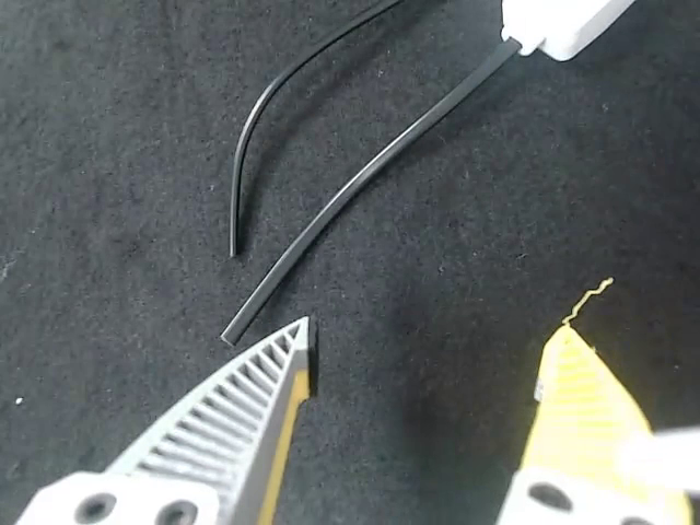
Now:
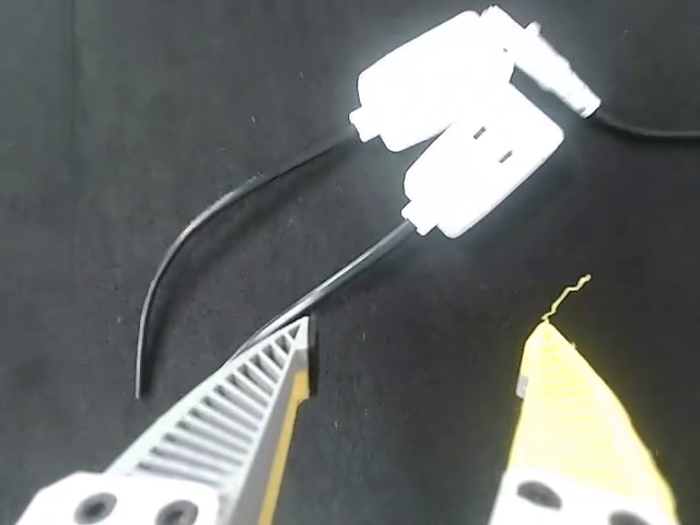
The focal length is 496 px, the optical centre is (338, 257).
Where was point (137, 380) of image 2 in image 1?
[231, 241]
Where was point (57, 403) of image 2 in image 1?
[156, 271]
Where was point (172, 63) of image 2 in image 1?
out of view
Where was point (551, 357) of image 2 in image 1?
on the gripper
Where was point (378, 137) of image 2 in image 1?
out of view
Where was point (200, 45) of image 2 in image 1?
out of view
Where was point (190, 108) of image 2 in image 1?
out of view
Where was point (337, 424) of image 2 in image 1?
[444, 269]
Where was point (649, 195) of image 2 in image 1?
out of view
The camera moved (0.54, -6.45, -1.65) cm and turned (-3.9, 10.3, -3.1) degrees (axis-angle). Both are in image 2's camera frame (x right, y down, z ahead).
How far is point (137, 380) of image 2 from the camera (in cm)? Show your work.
Match in image 1: (231, 241)
Lens distortion: small
With the camera's turn undone = (231, 241) rotated by (3.9, -10.3, 3.1) degrees = (134, 196)
Parallax in y = 196 − 380 = -184 px
Pixels from centre = 196 − 257 = -61 px
Depth = (focal length × move down − pixels from centre × move ahead) / parallax = (496 × (-6.45) − (-61) × (-1.65)) / (-184) = (-3199.2 − 100.65) / (-184) = -3299.85 / (-184) = 17.9 cm
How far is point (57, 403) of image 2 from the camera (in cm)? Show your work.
Match in image 1: (156, 271)
Lens distortion: small
With the camera's turn undone = (156, 271) rotated by (3.9, -10.3, 3.1) degrees = (47, 224)
Parallax in y = 224 − 403 = -179 px
Pixels from centre = 224 − 257 = -33 px
Depth = (focal length × move down − pixels from centre × move ahead) / parallax = (496 × (-6.45) − (-33) × (-1.65)) / (-179) = (-3199.2 − 54.45) / (-179) = -3253.65 / (-179) = 18.2 cm
